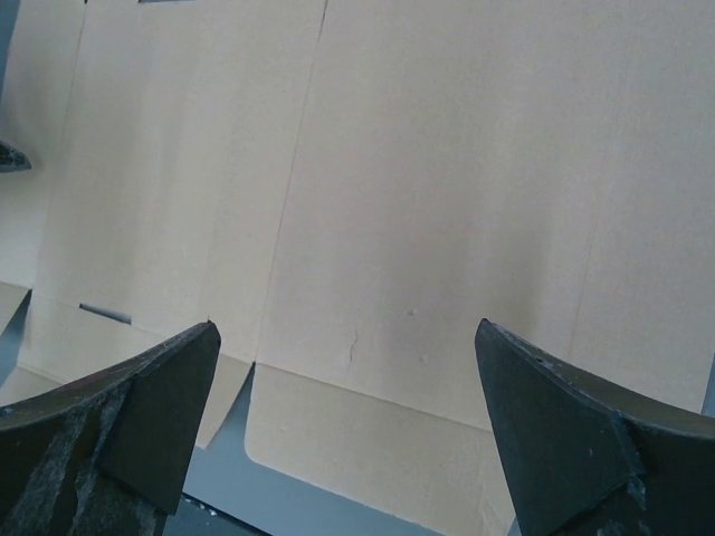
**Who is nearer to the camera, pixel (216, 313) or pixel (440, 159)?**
It's pixel (440, 159).

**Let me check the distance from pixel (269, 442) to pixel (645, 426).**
I get 258 millimetres.

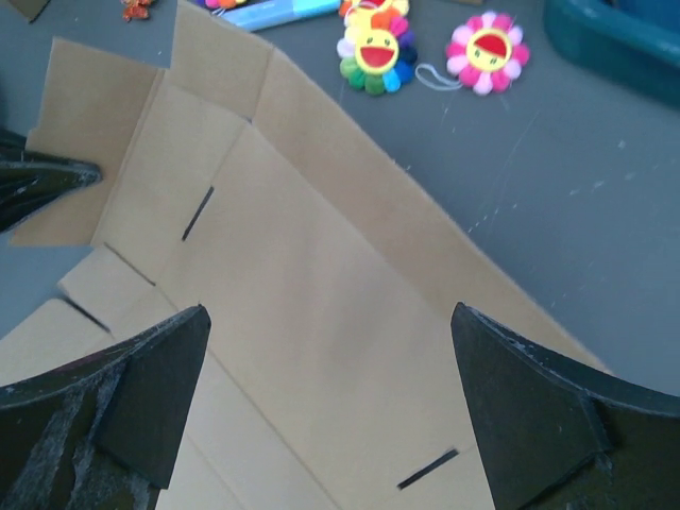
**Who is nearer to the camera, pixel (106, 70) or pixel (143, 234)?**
It's pixel (106, 70).

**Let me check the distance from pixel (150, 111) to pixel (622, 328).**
I get 398 millimetres.

